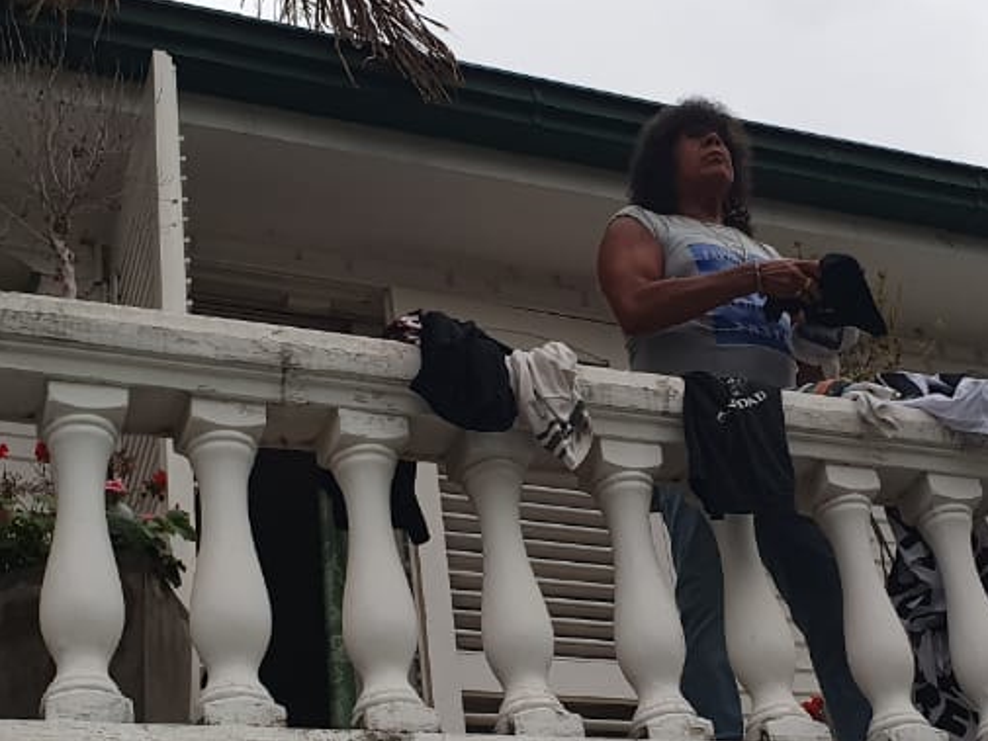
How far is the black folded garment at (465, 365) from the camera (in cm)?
332.4
